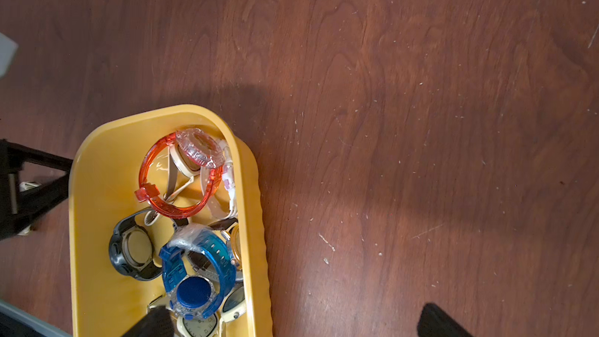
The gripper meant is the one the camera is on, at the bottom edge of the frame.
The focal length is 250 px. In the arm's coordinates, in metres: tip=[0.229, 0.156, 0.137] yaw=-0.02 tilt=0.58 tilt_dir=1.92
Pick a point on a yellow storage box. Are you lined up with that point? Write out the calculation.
Yellow storage box: at (111, 298)
Spot straight below the gripper: (332, 250)
Gap right in the picture ≈ -0.191 m
Gap up in the picture ≈ -0.043 m
Picture right, in the arm's axes = (cos(yaw), sin(yaw)) = (cos(-0.02), sin(-0.02)) = (1.000, -0.020)
Picture up, in the arm's axes = (-sin(yaw), cos(yaw)) = (0.020, 1.000)
Move = gap right × picture right + gap up × picture up = -0.191 × (1.000, -0.020) + (-0.043) × (0.020, 1.000) = (-0.192, -0.039) m
New position = tip + move = (0.229, 0.156) + (-0.192, -0.039) = (0.037, 0.117) m
Distance to move = √((-0.192)² + (-0.039)²) = 0.196 m
Lined up (within 0.02 m)? 0.196 ≥ 0.02, so no
